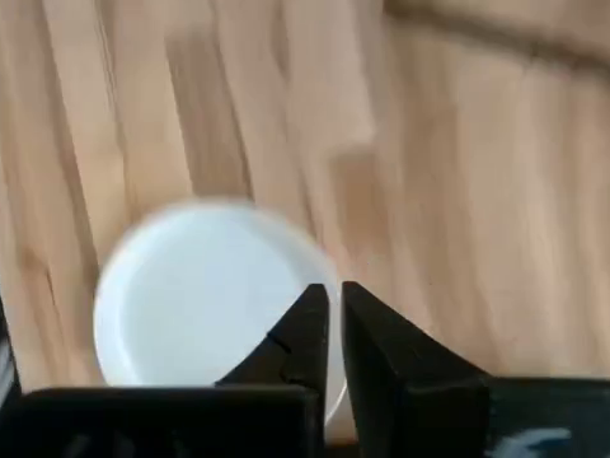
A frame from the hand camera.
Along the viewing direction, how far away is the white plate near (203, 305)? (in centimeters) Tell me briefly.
Roughly 29.6 cm from the viewpoint.
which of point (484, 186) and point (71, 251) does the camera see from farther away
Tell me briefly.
The farther one is point (71, 251).
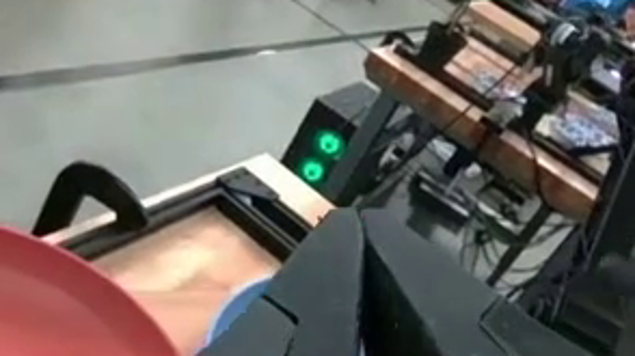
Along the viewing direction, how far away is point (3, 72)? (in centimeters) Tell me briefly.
Roughly 247.9 cm from the viewpoint.
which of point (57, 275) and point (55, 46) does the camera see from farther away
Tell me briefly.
The farther one is point (55, 46).
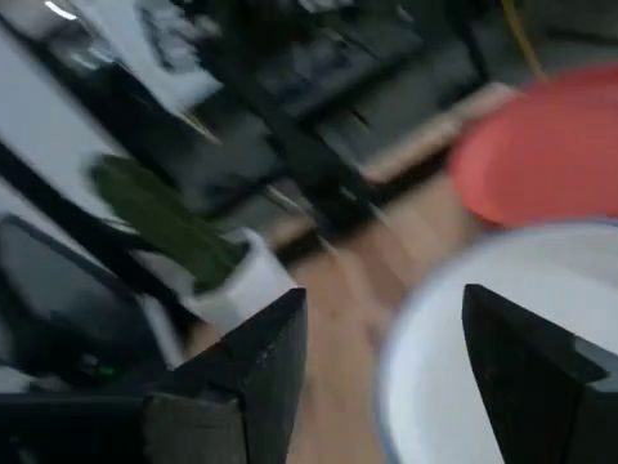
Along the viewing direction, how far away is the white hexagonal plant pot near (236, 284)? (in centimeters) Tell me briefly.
Roughly 56.5 cm from the viewpoint.
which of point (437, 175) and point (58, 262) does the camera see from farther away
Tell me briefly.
The farther one is point (58, 262).
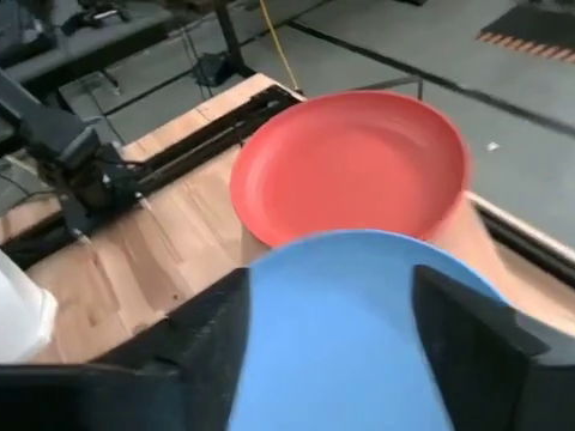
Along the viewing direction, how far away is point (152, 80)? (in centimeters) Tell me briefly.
Roughly 295.3 cm from the viewpoint.
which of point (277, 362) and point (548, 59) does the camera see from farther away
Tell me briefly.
The farther one is point (548, 59).
